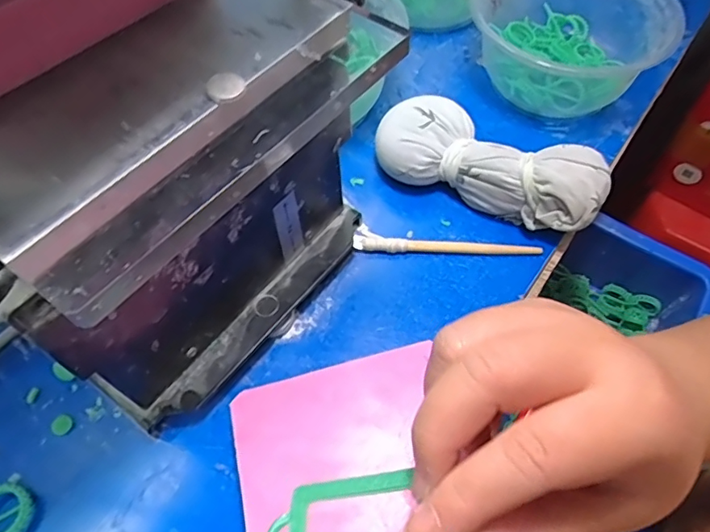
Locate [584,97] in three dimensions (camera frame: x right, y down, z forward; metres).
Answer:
(0.157, -0.115, 0.346)

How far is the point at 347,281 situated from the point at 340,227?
0.03 metres

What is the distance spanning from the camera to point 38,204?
5.62 inches

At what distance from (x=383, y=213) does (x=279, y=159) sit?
156 millimetres

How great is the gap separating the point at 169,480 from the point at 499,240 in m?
0.22

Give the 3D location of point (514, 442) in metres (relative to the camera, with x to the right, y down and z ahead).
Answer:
(0.043, 0.048, 0.139)

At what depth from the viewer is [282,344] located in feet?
0.93

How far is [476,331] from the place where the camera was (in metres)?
0.16

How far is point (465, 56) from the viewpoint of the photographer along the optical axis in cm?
40.3

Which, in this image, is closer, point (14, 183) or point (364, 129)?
point (14, 183)

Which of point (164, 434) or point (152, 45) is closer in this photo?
point (152, 45)

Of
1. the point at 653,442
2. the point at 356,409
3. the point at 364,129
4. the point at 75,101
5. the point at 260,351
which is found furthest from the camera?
the point at 364,129

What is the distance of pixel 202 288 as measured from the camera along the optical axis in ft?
0.77

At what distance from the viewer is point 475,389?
14.3 cm

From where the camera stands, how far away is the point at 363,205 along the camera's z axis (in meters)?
0.33

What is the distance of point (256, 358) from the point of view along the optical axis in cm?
27.8

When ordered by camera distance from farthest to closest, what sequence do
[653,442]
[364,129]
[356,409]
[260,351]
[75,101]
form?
[364,129] → [260,351] → [356,409] → [75,101] → [653,442]

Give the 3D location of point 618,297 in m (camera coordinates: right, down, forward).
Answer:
(0.221, 0.027, 0.425)

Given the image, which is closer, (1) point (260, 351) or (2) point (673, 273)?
(1) point (260, 351)

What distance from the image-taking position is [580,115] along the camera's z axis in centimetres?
35.6

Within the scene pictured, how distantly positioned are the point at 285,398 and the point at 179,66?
0.15 meters

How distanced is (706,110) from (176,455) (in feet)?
2.06
